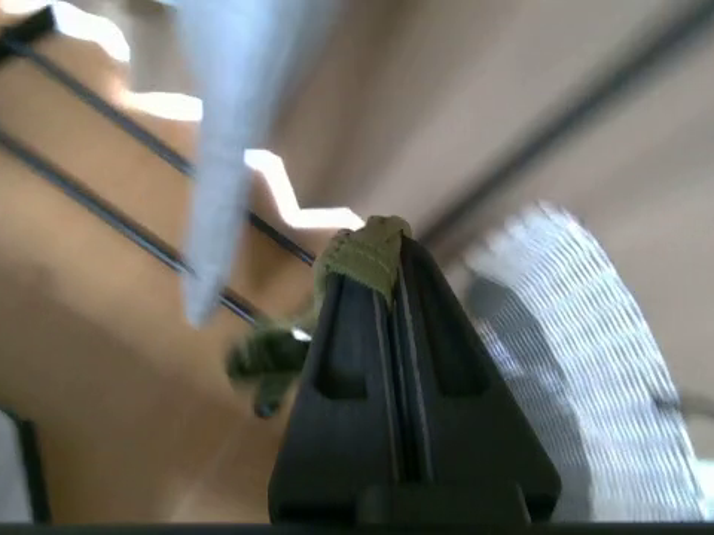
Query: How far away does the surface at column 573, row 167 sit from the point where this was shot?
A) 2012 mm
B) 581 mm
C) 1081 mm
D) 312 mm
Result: B
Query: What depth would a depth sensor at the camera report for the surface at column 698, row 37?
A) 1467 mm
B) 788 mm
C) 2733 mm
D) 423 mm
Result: D
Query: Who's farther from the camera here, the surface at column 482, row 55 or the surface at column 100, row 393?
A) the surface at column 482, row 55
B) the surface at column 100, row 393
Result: B
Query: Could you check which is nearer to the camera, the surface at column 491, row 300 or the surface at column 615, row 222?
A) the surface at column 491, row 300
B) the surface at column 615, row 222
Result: B
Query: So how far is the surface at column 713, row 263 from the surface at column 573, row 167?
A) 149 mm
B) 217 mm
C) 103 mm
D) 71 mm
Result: B
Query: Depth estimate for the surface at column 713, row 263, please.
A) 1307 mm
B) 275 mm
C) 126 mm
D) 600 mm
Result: D
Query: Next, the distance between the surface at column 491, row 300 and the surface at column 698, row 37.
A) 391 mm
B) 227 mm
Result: A
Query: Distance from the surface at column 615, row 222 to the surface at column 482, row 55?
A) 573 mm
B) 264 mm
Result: B
